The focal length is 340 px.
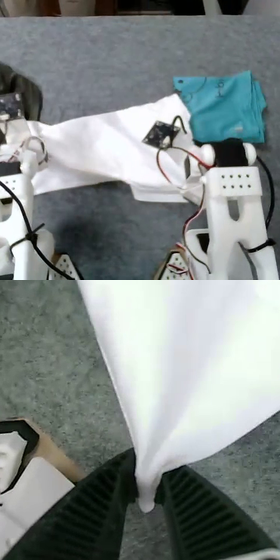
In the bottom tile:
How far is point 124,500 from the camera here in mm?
114

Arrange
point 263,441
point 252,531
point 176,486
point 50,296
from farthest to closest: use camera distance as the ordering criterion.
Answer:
point 263,441, point 50,296, point 176,486, point 252,531

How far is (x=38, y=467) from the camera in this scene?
182mm

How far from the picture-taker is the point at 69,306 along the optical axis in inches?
6.64

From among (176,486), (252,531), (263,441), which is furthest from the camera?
(263,441)

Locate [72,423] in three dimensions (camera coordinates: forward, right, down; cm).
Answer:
(19.8, -3.8, 0.2)

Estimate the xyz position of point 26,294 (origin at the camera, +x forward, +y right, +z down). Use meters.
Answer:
(0.167, -0.053, -0.060)

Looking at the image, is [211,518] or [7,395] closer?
[211,518]

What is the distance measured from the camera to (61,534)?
0.301 feet

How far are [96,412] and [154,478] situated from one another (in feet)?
0.24

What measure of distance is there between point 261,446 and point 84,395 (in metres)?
0.11

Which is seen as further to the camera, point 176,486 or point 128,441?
point 128,441

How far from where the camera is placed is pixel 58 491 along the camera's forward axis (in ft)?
0.61

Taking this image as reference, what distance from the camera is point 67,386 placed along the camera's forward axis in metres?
0.19

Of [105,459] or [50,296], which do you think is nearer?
[50,296]

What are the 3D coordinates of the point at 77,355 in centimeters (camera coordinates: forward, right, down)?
(17.9, -3.2, -3.3)

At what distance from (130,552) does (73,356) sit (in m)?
0.14

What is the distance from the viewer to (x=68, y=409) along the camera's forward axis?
19.4 centimetres

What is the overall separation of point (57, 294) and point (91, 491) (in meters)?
0.10

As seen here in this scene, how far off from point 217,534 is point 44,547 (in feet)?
0.14

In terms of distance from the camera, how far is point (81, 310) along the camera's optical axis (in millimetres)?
169

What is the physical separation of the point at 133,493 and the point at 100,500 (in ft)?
0.08

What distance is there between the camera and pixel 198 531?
9.1 centimetres
